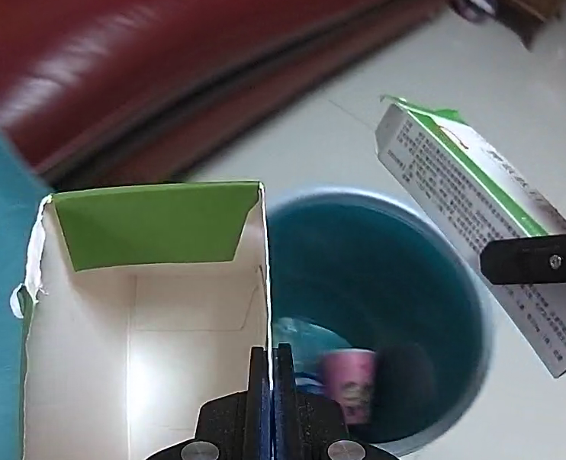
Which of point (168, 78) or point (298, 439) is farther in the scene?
point (168, 78)

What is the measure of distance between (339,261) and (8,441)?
346 mm

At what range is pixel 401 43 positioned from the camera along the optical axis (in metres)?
1.391

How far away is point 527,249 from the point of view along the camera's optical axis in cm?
16.8

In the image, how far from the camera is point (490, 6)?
1.513m

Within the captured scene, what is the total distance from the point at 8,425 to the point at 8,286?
8.0 cm

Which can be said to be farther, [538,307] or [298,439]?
[538,307]

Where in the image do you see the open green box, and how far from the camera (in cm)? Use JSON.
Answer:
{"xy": [143, 329], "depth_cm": 16.7}

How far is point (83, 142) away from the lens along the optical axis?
528 mm

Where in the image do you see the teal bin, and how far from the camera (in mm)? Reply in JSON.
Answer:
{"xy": [402, 268], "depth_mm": 450}

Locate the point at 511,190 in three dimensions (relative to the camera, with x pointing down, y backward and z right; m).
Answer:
(-0.019, -0.200, 0.106)

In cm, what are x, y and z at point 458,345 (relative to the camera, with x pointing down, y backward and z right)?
(10.2, -39.1, 15.7)

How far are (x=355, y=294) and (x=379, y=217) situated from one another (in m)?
0.124

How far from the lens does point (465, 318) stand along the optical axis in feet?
1.261

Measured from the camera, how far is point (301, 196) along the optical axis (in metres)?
0.394

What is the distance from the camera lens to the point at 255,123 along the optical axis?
1.062 meters

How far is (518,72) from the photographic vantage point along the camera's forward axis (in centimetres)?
144.6

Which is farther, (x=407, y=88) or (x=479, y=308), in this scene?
(x=407, y=88)

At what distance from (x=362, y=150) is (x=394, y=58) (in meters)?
0.452
